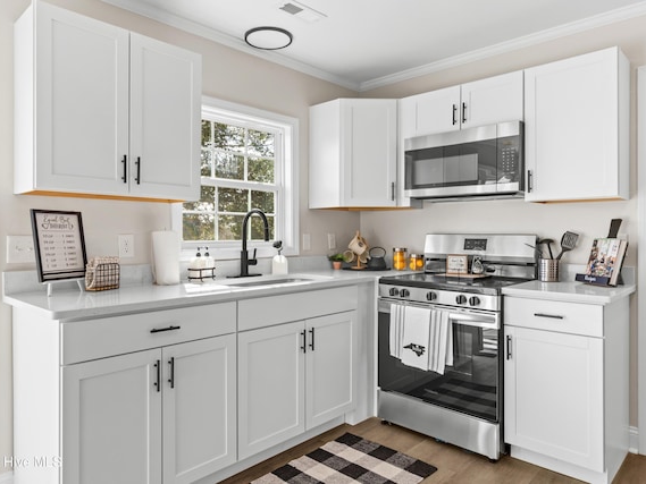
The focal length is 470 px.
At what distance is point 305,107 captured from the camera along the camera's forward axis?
3.59 m

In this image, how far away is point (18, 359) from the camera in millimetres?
2089

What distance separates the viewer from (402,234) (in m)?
3.74

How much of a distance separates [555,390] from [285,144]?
2357 mm

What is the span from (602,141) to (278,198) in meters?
2.08

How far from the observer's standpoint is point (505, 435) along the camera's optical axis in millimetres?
2547

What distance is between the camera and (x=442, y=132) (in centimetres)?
318

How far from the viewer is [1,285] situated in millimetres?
2127

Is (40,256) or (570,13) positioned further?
(570,13)

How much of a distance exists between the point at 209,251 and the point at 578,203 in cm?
231

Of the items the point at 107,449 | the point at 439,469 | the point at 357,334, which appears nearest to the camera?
the point at 107,449

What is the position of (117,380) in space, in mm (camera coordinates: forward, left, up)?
(1856, 817, -550)

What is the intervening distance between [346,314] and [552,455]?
1.31m

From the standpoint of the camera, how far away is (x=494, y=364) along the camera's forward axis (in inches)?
99.6

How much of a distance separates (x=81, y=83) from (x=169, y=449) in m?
1.66

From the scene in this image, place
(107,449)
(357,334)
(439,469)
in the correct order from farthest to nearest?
(357,334), (439,469), (107,449)

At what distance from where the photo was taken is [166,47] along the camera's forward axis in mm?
2370

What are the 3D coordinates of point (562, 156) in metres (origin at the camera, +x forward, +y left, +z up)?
(2.66, -1.36, 0.48)

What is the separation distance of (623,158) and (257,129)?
2.27 meters

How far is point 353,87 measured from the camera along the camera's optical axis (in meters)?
3.98

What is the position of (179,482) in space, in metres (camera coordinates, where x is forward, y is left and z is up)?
(2.08, 0.64, -1.07)

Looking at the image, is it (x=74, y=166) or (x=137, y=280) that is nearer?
(x=74, y=166)
